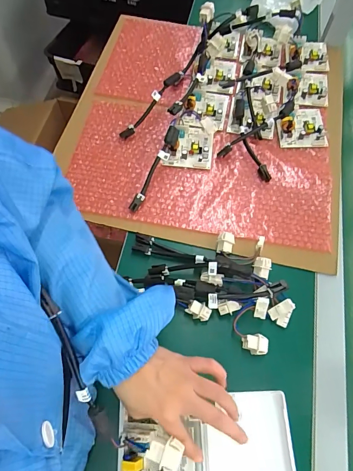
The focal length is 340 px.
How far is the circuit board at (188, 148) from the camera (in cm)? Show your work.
Edges: (162, 162), (211, 162)
True size: about 8.7 cm
Apparent size = 211 - 162 = 49 px
Depth = focal length * true size / apparent size = 340 * 8.7 / 49 = 60.4 cm
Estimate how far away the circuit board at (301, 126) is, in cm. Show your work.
Edges: (277, 131), (326, 131)
True size: about 8.9 cm
Apparent size = 326 - 277 = 49 px
Depth = focal length * true size / apparent size = 340 * 8.9 / 49 = 61.8 cm
